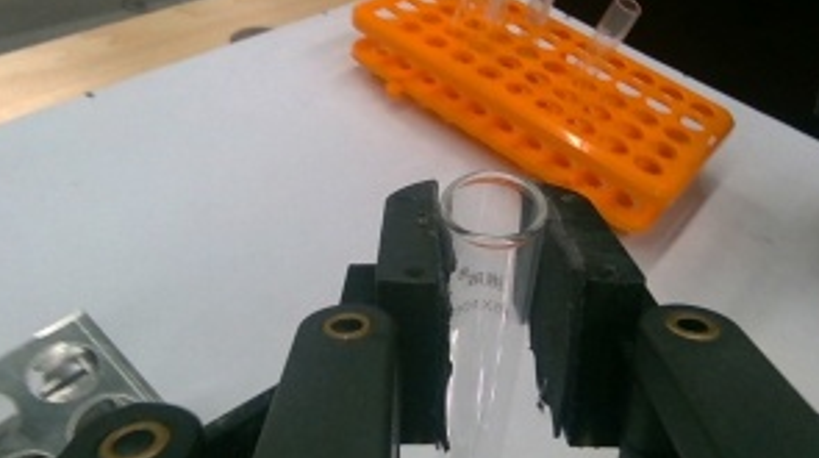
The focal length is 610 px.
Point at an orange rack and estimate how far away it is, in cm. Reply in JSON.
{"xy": [595, 123], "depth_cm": 35.9}
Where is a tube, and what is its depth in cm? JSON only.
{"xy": [492, 204], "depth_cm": 10.9}
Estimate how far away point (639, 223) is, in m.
0.346
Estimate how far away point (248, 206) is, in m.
0.331
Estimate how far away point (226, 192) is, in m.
0.336
